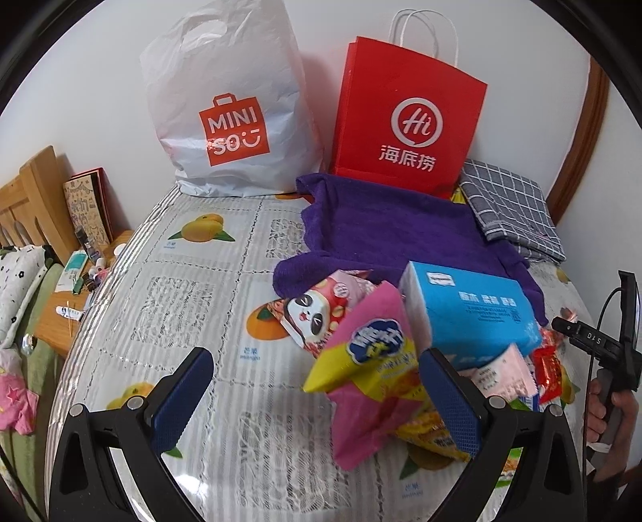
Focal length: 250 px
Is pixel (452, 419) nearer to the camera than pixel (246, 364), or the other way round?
Pixel (452, 419).
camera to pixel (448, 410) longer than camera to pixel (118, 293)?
Nope.
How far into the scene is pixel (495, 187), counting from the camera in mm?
438 mm.
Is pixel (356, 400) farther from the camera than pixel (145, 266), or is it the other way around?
Pixel (145, 266).
